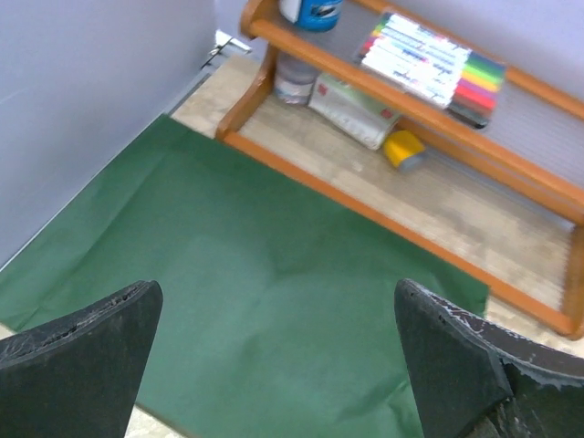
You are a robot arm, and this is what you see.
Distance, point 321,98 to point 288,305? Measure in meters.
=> 0.296 meters
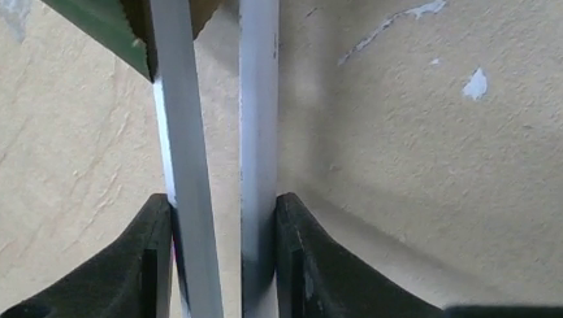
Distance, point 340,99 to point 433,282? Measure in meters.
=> 0.057 meters
